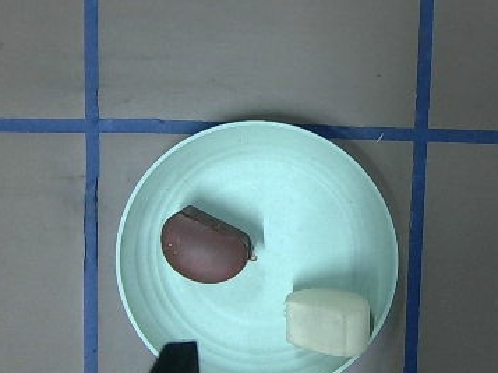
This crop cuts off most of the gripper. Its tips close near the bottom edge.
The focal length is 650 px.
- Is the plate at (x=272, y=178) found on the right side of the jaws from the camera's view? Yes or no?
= No
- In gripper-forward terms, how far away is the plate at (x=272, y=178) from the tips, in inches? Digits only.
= 12.5
